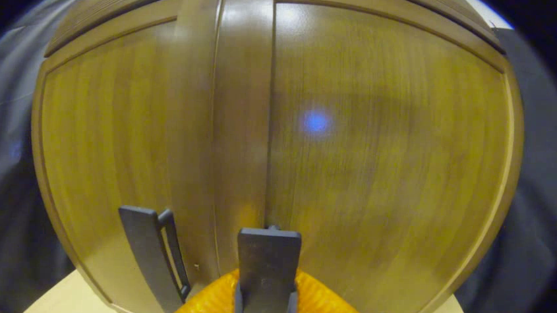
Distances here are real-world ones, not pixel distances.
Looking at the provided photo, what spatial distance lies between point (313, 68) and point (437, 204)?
13.9 cm

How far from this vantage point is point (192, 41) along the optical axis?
4.32 inches

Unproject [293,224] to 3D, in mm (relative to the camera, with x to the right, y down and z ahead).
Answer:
(10, 51, 133)

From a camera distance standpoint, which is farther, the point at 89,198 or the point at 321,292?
the point at 89,198

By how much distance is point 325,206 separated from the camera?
0.13 meters

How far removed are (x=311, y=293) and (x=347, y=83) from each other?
0.458 feet

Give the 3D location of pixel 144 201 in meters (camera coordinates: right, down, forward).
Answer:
(-0.103, 0.036, 0.134)

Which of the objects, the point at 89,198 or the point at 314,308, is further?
the point at 89,198

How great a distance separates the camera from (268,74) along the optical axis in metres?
0.11

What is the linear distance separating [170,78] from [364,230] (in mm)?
175

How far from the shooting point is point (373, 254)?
0.441 feet

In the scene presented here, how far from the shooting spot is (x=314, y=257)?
137mm

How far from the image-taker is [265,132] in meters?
0.12

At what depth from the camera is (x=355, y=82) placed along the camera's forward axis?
4.44 inches

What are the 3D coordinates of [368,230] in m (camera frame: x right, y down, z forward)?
(0.065, 0.057, 0.130)

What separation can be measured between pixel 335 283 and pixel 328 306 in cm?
7.3

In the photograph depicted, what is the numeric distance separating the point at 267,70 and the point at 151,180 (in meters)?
0.12

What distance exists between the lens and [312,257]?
138mm

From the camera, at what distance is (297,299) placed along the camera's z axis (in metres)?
0.09

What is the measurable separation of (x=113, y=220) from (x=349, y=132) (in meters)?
0.21
